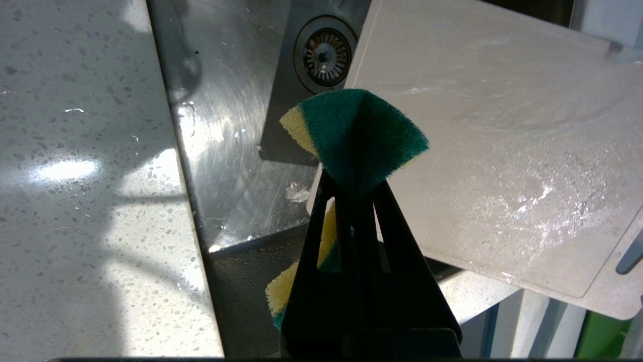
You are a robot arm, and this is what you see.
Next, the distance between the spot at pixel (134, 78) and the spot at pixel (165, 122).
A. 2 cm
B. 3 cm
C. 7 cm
B
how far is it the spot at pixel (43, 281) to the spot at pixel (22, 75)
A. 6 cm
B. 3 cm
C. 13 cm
C
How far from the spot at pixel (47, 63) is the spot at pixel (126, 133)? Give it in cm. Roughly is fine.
5 cm
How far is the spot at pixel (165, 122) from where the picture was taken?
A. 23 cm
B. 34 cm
A
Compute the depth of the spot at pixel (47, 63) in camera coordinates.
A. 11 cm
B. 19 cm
B
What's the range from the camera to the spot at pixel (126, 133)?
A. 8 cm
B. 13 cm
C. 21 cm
C
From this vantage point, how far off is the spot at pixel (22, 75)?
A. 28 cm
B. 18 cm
B
